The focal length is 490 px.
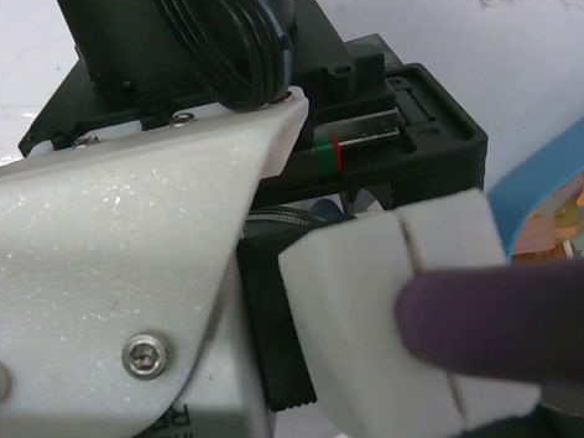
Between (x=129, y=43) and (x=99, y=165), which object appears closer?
(x=99, y=165)

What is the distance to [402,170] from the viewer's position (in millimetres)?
105

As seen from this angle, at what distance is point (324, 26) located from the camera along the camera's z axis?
0.128m

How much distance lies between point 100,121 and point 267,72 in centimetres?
5.0

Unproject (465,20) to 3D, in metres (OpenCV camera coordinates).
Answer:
(0.077, -0.088, 0.221)

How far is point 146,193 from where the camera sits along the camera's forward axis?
55 millimetres

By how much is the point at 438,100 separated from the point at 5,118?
0.200 metres

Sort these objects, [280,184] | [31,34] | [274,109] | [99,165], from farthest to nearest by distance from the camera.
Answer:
1. [31,34]
2. [280,184]
3. [274,109]
4. [99,165]

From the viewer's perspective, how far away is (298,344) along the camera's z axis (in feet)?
0.195

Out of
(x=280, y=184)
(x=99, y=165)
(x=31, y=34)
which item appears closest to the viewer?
(x=99, y=165)

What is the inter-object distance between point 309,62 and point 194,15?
2.7 cm

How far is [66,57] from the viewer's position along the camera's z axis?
0.217m

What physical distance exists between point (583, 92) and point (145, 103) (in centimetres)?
21.0

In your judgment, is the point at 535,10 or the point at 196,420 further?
the point at 535,10

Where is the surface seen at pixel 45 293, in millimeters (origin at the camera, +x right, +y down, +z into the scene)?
(-29, 9, 54)

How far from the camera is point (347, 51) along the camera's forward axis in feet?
0.369

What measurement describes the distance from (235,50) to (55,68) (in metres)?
0.151

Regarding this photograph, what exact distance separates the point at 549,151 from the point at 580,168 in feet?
0.106

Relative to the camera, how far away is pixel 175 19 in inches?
3.92

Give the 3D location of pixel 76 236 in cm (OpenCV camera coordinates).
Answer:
(-2.5, 0.2, 5.4)

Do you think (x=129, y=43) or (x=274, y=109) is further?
(x=129, y=43)

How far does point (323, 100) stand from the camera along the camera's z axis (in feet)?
0.358

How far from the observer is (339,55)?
11.1 centimetres
